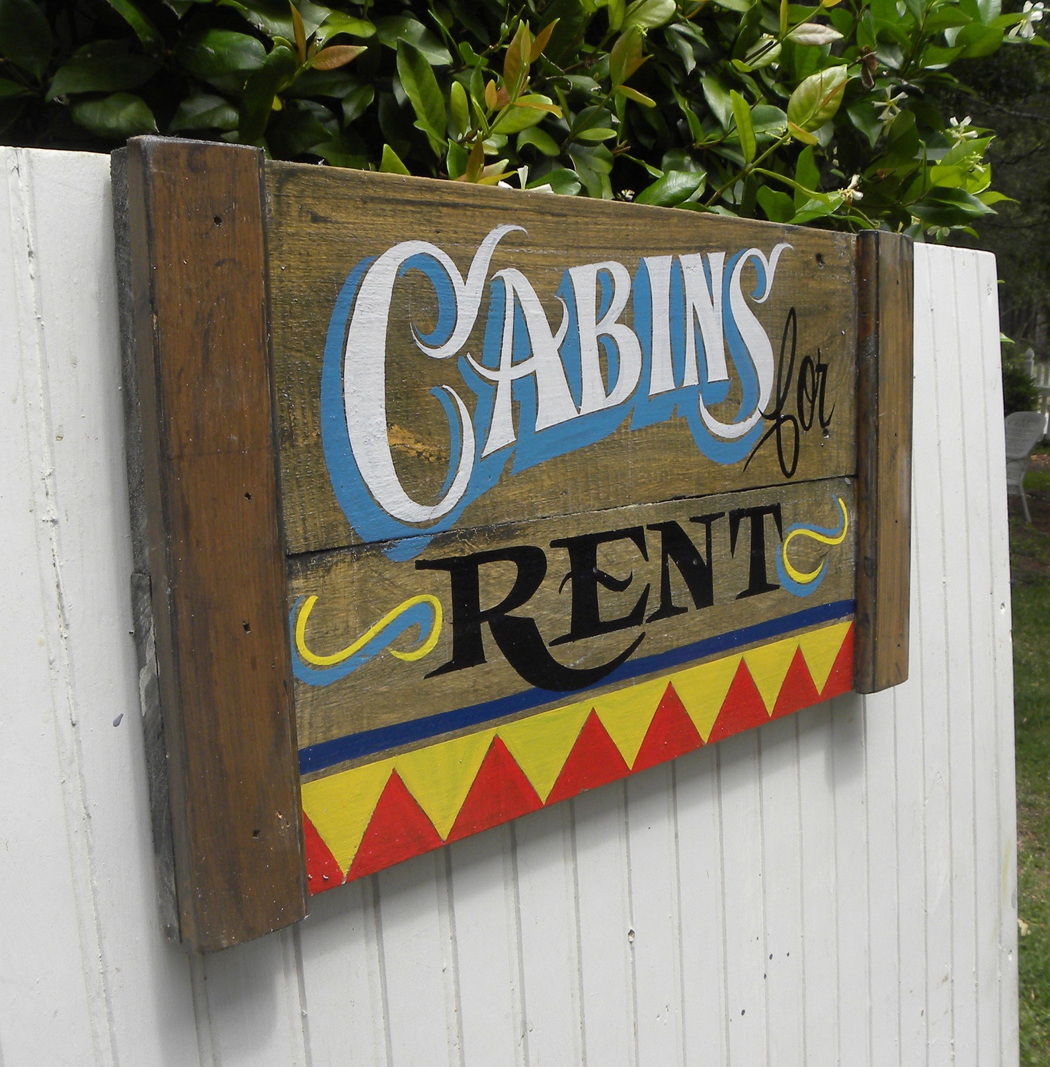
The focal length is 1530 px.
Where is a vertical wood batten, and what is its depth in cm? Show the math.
Pixel: (215, 535)
Opposite edges: (190, 144), (241, 938)
Apparent size = sqrt((241 - 190)^2 + (938 - 144)^2) = 796 px
True size ≈ 48.8 cm
Depth = focal length * true size / apparent size = 1530 * 48.8 / 796 = 93.8 cm
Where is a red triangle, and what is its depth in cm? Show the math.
Pixel: (495, 794)
Opposite edges: (458, 840), (516, 764)
Apparent size = sqrt((516 - 458)^2 + (840 - 764)^2) = 96 px
True size ≈ 6.9 cm
Depth = focal length * true size / apparent size = 1530 * 6.9 / 96 = 110.0 cm
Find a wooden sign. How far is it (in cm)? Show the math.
Pixel: (479, 504)
Opposite edges: (140, 613), (908, 369)
Apparent size = sqrt((908 - 140)^2 + (613 - 369)^2) = 806 px
True size ≈ 56.2 cm
Depth = focal length * true size / apparent size = 1530 * 56.2 / 806 = 106.7 cm
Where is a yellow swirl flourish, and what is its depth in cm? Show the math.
Pixel: (369, 632)
Opposite edges: (295, 642), (441, 622)
Apparent size = sqrt((441 - 295)^2 + (642 - 622)^2) = 147 px
True size ≈ 9.7 cm
Depth = focal length * true size / apparent size = 1530 * 9.7 / 147 = 101.0 cm
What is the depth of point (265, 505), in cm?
95.6
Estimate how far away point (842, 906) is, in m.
1.490
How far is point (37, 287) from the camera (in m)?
0.925
